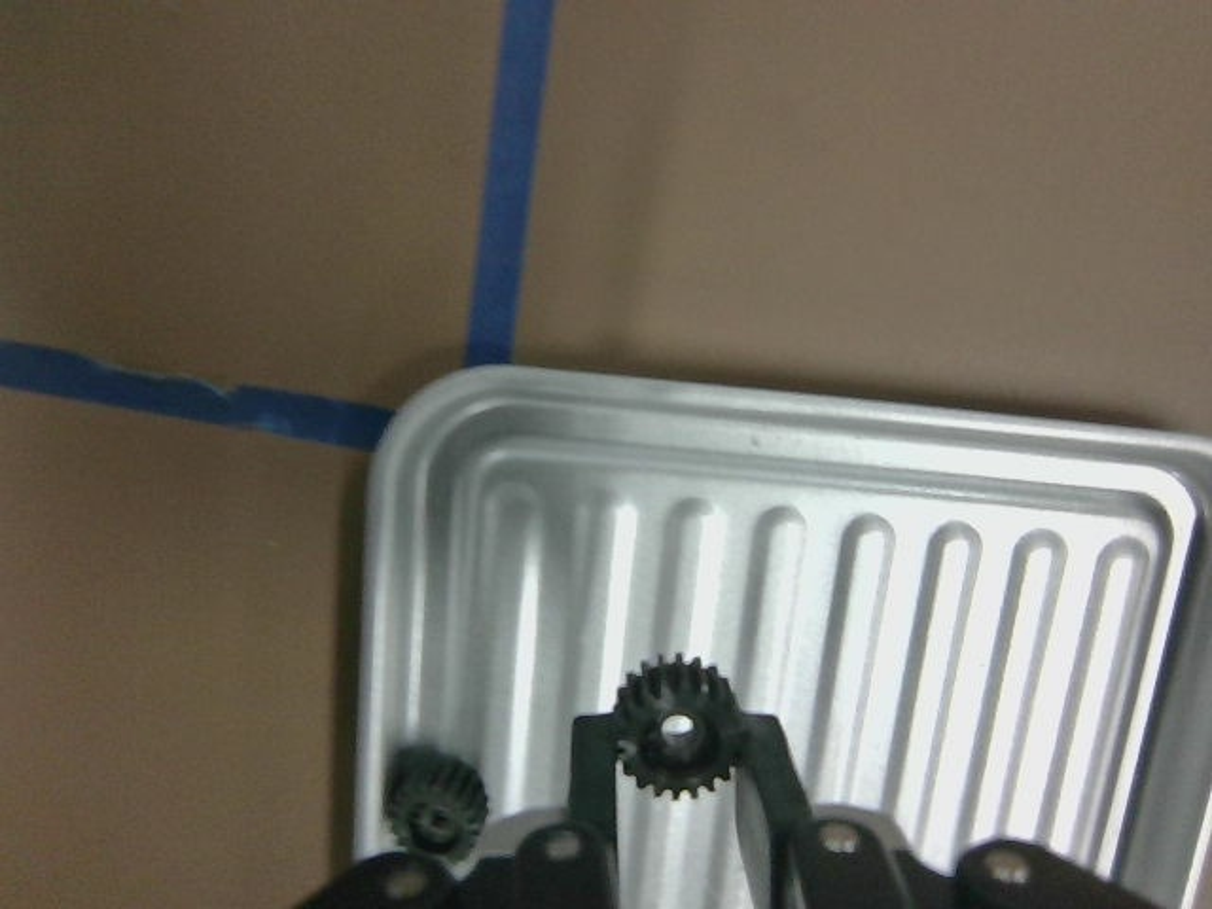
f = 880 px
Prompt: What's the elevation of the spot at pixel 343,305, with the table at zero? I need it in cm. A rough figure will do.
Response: 0 cm

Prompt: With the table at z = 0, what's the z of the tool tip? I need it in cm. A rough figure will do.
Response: 6 cm

